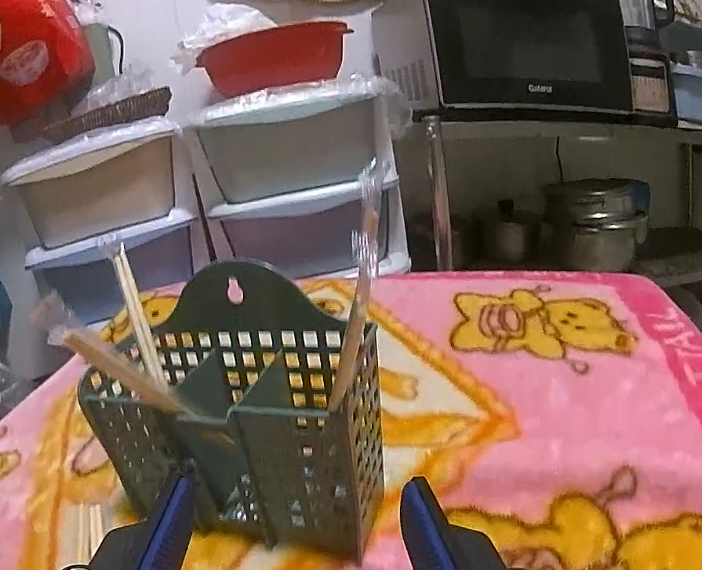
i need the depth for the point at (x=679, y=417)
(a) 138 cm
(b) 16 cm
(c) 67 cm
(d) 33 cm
(d) 33 cm
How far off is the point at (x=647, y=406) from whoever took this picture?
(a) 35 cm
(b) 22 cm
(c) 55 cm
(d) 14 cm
(a) 35 cm
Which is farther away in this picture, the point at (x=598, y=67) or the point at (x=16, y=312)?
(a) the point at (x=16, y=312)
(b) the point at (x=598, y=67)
(a) the point at (x=16, y=312)
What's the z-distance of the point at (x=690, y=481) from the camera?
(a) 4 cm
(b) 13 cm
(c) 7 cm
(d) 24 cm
(d) 24 cm
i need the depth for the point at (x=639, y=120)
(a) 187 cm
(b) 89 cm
(b) 89 cm
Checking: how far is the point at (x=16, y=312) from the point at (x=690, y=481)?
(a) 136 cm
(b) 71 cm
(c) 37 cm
(a) 136 cm
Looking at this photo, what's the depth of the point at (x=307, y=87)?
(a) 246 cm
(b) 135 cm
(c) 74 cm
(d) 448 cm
(c) 74 cm
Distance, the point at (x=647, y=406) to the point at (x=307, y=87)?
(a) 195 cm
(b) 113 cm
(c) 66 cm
(c) 66 cm
